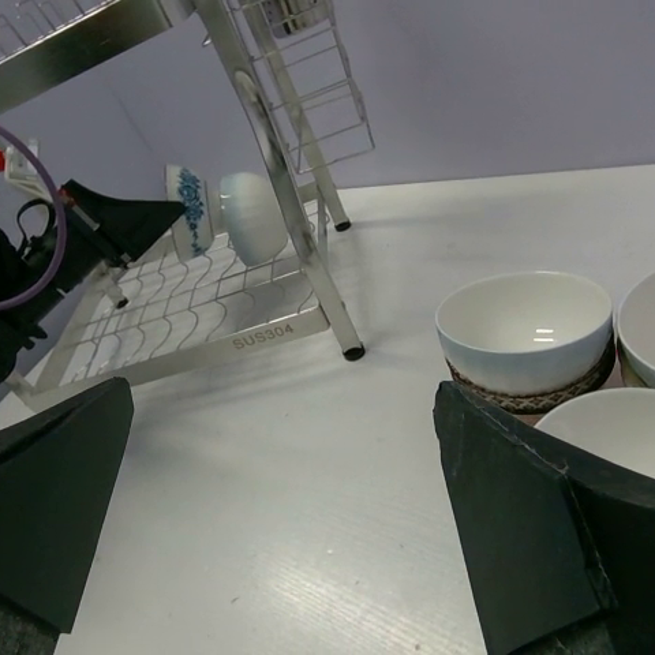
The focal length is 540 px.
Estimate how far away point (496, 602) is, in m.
0.102
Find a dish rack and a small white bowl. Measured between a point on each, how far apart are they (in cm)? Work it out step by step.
Dish rack: at (153, 319), depth ≈ 78.4 cm
Small white bowl: at (520, 333), depth ≈ 40.8 cm
Difference in the image plane ≈ 38.2 cm
Depth difference = 78.4 - 40.8 = 37.6 cm
Straight-line distance = sqrt(difference in the image plane^2 + depth difference^2) = sqrt(38.2^2 + 37.6^2) = 53.6 cm
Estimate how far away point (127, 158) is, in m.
1.002
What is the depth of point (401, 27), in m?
0.639
